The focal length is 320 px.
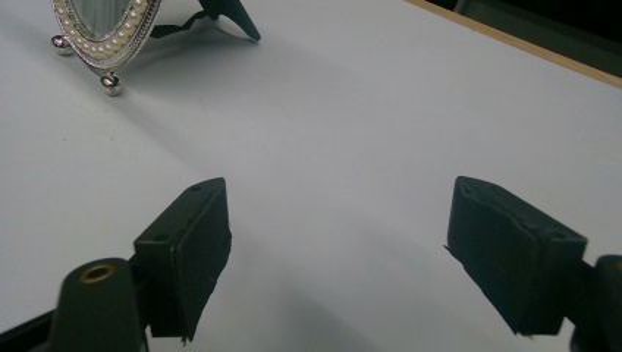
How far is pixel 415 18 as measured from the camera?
1.187 ft

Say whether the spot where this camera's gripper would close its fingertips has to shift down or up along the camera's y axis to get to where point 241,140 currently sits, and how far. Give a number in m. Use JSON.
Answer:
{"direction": "up", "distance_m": 0.027}

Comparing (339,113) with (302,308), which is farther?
(339,113)

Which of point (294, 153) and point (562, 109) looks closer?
point (294, 153)

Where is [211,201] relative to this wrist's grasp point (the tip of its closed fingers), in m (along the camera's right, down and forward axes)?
(-0.035, 0.000, -0.029)

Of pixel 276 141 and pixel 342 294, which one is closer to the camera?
pixel 342 294

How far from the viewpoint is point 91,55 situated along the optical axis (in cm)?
19.1

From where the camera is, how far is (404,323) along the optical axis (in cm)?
13.5

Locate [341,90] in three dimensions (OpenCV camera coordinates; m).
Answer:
(0.023, -0.064, 0.241)

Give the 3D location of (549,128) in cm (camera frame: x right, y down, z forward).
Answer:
(19.8, -3.9, 26.2)

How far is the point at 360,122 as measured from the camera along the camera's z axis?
21.9cm

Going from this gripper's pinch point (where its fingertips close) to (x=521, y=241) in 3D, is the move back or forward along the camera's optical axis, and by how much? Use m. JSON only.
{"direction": "back", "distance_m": 0.043}

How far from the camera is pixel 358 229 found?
0.531 ft

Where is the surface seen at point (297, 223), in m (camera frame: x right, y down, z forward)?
(-0.007, 0.024, 0.158)

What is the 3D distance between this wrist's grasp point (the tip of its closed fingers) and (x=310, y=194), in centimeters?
5.9

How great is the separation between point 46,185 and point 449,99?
0.893 feet

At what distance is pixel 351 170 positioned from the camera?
188 millimetres

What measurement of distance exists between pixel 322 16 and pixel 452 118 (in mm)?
168

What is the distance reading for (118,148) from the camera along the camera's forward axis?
168 millimetres

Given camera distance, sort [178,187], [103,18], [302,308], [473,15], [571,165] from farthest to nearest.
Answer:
[473,15]
[571,165]
[103,18]
[178,187]
[302,308]

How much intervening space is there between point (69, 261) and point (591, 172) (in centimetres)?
32.5

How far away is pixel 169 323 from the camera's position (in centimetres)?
6.6

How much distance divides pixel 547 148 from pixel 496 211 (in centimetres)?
21.7

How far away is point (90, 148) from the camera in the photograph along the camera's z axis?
0.541 ft

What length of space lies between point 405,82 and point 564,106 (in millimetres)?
159

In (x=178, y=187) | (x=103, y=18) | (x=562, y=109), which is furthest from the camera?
(x=562, y=109)

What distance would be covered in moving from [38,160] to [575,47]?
1.94 metres
